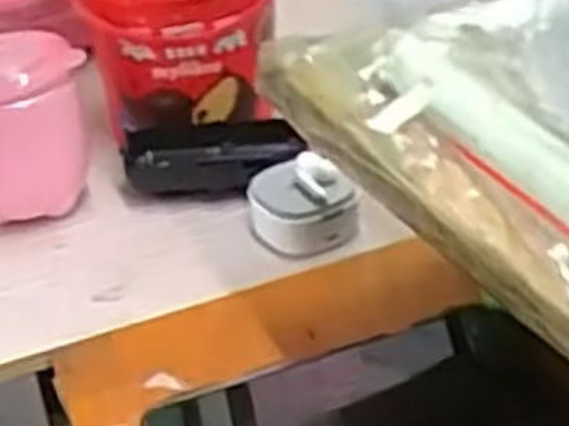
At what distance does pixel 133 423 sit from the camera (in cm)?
46.1

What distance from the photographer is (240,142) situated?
0.643 m

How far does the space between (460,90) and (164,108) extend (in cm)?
29.0

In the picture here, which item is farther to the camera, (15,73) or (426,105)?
(15,73)

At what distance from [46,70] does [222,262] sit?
0.468 ft

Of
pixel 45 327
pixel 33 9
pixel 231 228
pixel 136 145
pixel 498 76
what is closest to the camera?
pixel 498 76

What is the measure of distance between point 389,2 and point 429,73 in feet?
0.484

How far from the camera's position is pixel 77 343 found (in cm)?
51.6

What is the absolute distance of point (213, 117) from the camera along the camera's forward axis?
0.639 meters

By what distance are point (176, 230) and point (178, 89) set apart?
8.8 centimetres

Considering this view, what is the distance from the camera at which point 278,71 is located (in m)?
0.440

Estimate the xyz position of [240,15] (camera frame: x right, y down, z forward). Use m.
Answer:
(-0.025, -0.114, 0.606)

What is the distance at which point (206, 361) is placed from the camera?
1.676 feet

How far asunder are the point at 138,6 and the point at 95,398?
22.6 cm

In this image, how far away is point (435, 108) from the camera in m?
0.374

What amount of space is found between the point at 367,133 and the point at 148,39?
0.837ft

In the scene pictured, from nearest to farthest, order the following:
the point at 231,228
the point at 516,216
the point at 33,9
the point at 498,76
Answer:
1. the point at 516,216
2. the point at 498,76
3. the point at 231,228
4. the point at 33,9

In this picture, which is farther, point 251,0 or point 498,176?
point 251,0

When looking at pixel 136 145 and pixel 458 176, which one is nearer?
pixel 458 176

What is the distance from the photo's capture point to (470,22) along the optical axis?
0.421 m

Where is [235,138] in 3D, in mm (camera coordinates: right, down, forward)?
(-30, -45, 642)

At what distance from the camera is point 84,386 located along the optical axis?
1.607ft

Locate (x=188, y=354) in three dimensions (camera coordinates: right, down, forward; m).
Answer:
(-0.046, 0.068, 0.514)
